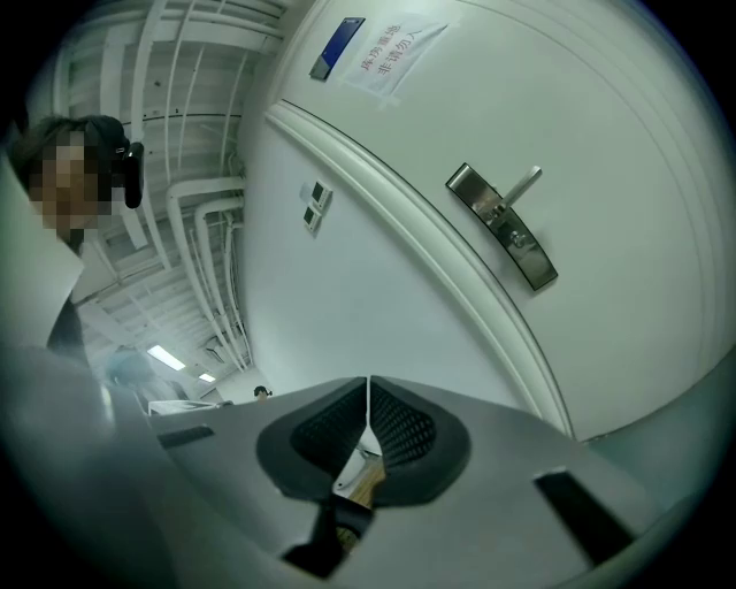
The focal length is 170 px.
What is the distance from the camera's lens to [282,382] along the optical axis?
219.1 cm

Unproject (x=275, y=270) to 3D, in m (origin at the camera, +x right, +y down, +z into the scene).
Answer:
(-0.590, -0.136, 1.004)

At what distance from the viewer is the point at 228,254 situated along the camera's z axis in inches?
47.24

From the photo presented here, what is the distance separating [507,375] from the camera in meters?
0.42

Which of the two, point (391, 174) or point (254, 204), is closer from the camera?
point (391, 174)

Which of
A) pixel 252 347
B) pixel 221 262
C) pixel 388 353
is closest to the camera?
pixel 388 353

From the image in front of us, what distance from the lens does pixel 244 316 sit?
2.08 m

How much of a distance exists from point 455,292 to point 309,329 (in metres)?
0.85

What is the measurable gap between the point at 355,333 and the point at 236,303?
2.00 meters

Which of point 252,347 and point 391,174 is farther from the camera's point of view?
point 252,347

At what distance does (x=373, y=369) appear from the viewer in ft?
2.58

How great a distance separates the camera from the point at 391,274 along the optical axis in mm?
534

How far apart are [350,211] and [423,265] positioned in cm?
29.3

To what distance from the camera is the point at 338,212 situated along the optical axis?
55.8 cm

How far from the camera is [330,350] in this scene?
0.95 m

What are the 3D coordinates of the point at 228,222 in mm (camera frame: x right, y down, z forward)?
(-1017, -505, 996)

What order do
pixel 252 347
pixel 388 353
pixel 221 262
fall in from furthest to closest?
1. pixel 252 347
2. pixel 221 262
3. pixel 388 353

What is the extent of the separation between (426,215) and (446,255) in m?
0.11

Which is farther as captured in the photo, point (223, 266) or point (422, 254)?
point (223, 266)

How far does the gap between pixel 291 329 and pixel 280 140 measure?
3.709 ft

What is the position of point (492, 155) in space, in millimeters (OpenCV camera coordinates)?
(258, -287, 261)

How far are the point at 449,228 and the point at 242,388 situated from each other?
440.4cm

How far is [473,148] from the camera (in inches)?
10.89
